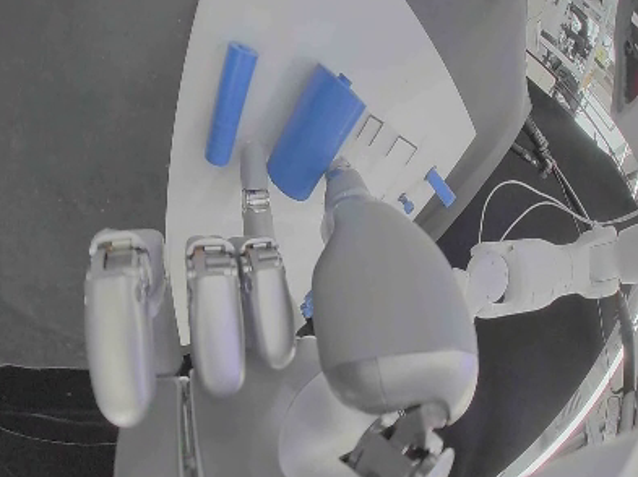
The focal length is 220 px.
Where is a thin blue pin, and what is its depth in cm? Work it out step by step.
Position in the image: (231, 104)
Edges: (214, 165), (244, 45)
Apparent size = √((244 - 214)² + (165 - 45)²) = 124 px
True size ≈ 5.1 cm
Distance = focal length · true size / apparent size = 220 · 5.1 / 124 = 9.0 cm
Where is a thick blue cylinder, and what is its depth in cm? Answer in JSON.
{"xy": [315, 130], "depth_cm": 11.2}
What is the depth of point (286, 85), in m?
0.116
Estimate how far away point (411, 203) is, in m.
0.256
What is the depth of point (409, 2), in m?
0.112
